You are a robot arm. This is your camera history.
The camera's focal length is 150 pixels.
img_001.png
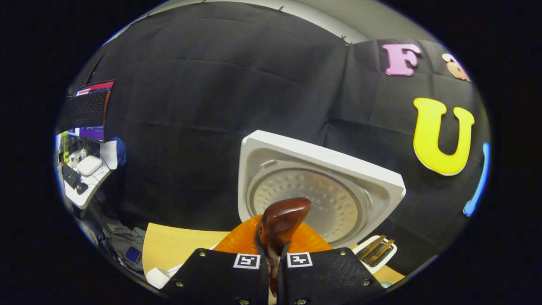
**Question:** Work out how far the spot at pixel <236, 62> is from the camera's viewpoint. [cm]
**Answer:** Approx. 63.0 centimeters.

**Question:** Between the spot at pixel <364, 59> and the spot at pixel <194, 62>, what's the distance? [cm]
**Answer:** Approx. 107.7 centimeters.

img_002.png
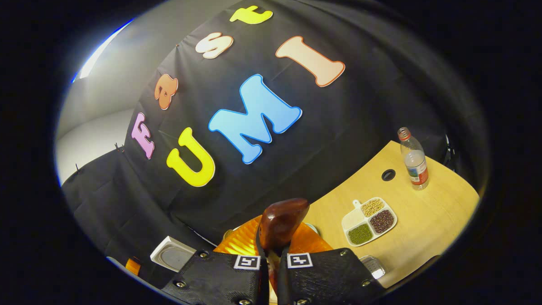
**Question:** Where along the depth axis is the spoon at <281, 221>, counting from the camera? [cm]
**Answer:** Approx. 7.7 centimeters.

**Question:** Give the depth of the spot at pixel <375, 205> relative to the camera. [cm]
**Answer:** Approx. 33.4 centimeters.

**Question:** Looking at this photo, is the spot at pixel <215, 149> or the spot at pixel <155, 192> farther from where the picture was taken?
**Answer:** The spot at pixel <155, 192>.

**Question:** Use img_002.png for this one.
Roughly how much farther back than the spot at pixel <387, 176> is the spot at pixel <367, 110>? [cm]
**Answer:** Approx. 10.2 centimeters.

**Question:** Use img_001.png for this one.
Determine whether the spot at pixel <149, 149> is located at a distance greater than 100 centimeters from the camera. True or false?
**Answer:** False.

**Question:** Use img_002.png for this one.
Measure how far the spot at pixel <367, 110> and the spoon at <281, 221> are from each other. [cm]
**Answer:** Approx. 61.2 centimeters.

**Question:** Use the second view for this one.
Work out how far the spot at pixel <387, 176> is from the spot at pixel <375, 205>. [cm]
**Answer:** Approx. 13.3 centimeters.

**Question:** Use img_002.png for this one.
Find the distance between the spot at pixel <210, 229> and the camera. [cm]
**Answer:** Approx. 81.2 centimeters.

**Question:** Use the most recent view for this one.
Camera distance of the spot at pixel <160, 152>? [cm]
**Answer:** Approx. 74.8 centimeters.

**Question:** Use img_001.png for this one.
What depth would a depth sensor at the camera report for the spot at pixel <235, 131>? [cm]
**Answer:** Approx. 80.1 centimeters.

